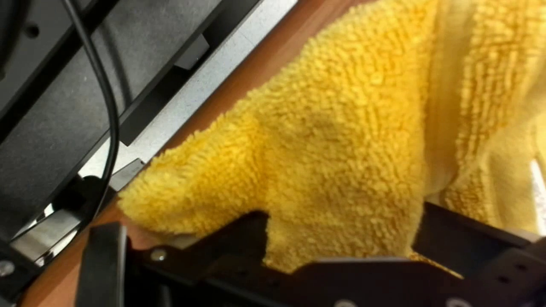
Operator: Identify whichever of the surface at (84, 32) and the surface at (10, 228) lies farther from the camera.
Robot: The surface at (10, 228).
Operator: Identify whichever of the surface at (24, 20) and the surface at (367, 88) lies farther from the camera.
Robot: The surface at (24, 20).
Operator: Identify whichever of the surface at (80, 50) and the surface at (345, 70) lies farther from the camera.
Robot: The surface at (80, 50).
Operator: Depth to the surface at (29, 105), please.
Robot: 15.7 cm.
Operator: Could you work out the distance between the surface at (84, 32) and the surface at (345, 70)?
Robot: 11.8 cm.
